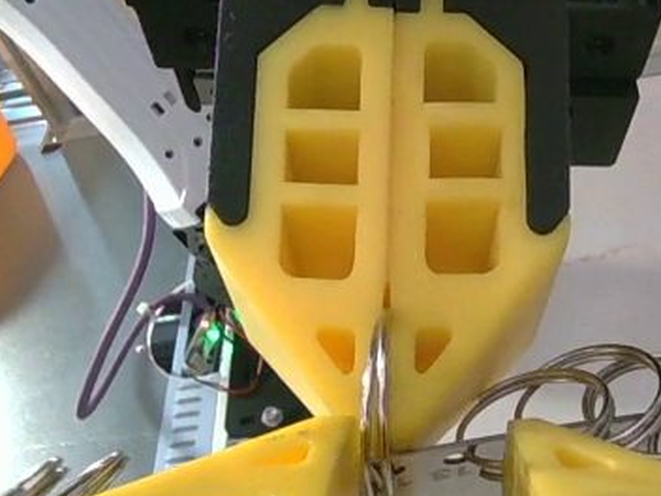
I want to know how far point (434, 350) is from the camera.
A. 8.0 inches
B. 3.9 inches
B.
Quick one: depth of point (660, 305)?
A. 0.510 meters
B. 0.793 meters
A.
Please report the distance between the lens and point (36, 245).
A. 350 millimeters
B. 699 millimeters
B.
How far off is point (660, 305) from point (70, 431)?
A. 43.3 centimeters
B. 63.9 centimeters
A.
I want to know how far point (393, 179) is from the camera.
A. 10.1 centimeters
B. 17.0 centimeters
A.
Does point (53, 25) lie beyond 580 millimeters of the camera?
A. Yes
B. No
B.
